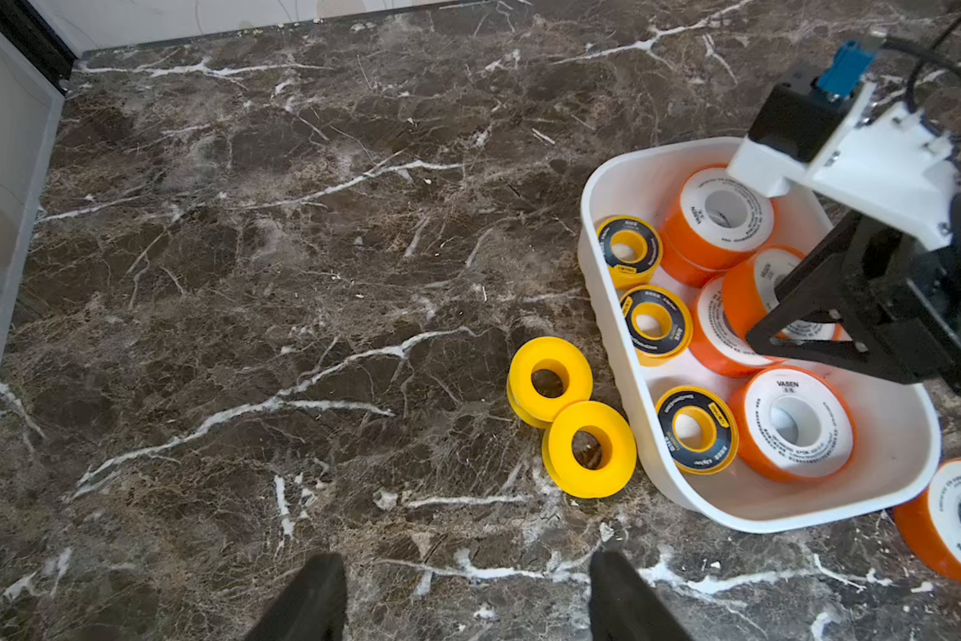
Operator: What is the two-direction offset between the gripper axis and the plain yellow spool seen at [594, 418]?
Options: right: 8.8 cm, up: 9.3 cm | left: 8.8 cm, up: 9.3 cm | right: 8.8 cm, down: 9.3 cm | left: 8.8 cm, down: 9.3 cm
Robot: right: 8.8 cm, down: 9.3 cm
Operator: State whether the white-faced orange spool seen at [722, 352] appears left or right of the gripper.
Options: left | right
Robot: right
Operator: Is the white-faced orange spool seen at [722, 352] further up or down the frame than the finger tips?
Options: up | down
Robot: up
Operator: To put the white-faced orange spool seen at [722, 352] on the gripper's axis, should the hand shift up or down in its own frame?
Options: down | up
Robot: down
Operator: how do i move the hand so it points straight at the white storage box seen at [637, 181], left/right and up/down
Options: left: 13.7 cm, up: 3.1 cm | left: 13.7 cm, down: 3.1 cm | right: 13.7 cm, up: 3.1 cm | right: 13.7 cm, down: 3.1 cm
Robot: right: 13.7 cm, up: 3.1 cm
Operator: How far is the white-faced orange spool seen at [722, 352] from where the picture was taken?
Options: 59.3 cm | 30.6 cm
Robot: 30.6 cm
